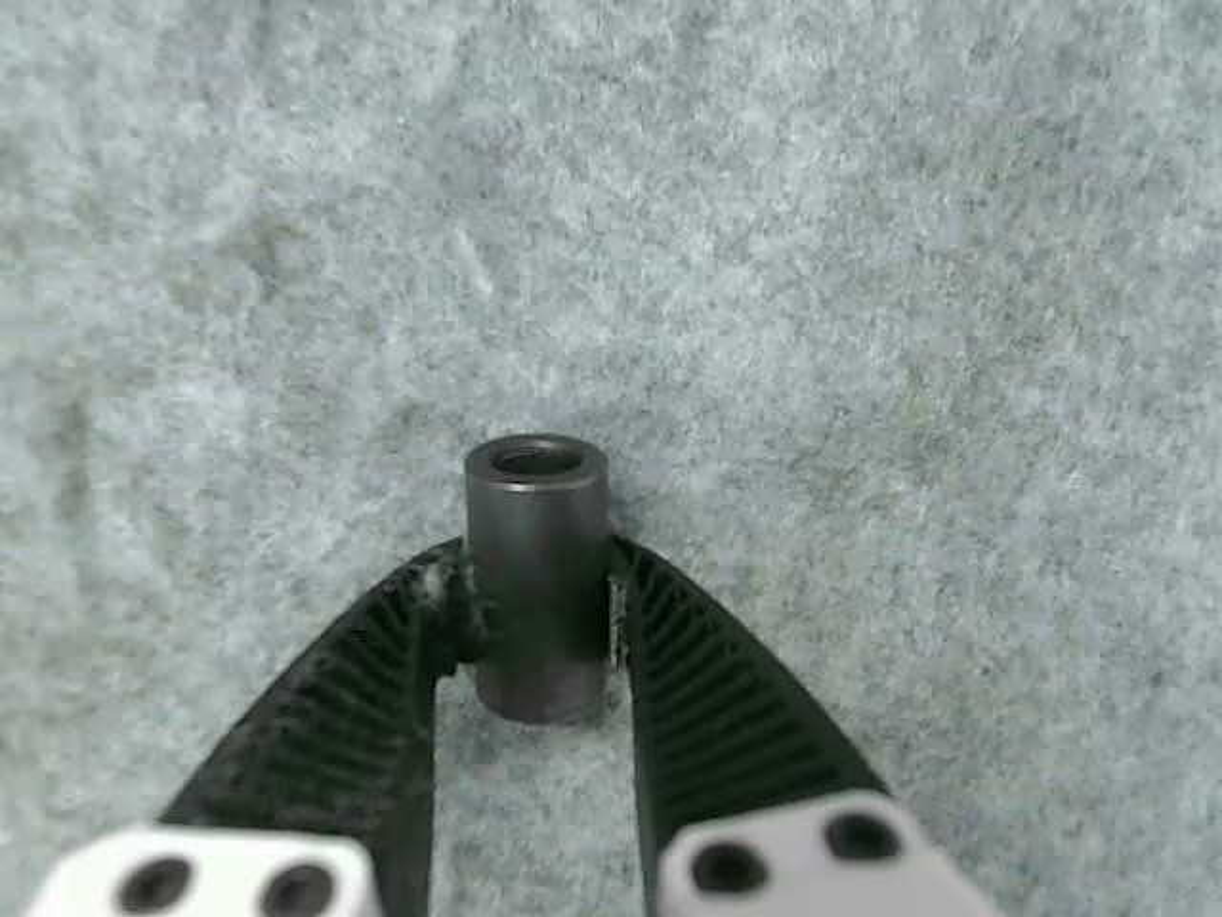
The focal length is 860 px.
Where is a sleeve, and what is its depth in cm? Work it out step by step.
Position in the image: (539, 526)
Endpoints: (538, 434), (538, 723)
Size in pixels = 723 - 434 = 289 px
True size ~ 3.9 cm
Distance = focal length * true size / size in pixels = 860 * 3.9 / 289 = 11.6 cm
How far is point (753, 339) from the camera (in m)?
0.13
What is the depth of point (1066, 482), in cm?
14.3
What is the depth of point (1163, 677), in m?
0.15
